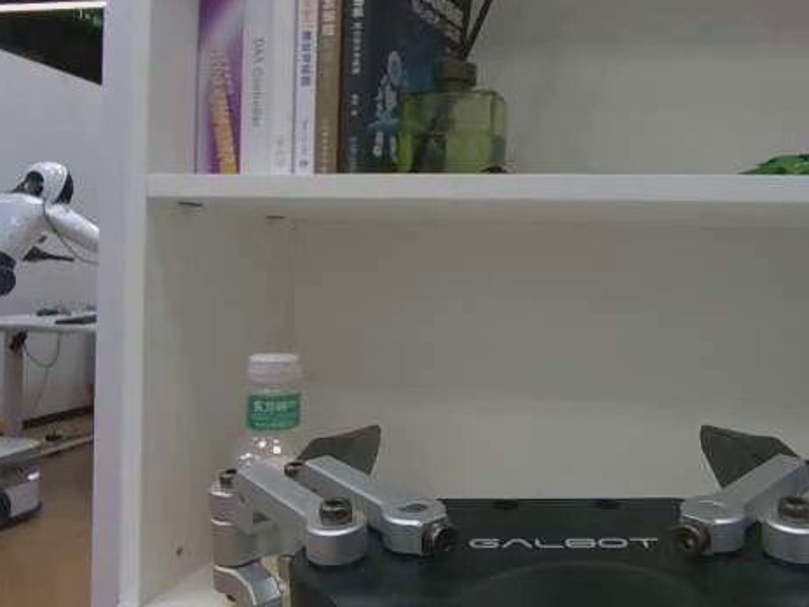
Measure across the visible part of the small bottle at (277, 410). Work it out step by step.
Actual span ≈ 3.9 cm
Edge pixels: (248, 408), (300, 412)
Apparent span = √((300 − 248)² + (412 − 408)²) = 52 px
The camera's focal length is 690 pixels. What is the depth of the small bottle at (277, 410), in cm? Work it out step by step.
Depth = focal length × actual span ÷ apparent span = 690 × 3.9 ÷ 52 = 51.8 cm
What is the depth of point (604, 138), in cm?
70.3
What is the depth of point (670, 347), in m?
0.690
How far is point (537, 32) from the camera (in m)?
0.714
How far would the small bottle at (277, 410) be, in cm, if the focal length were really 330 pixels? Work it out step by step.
Depth = focal length × actual span ÷ apparent span = 330 × 3.9 ÷ 52 = 24.8 cm
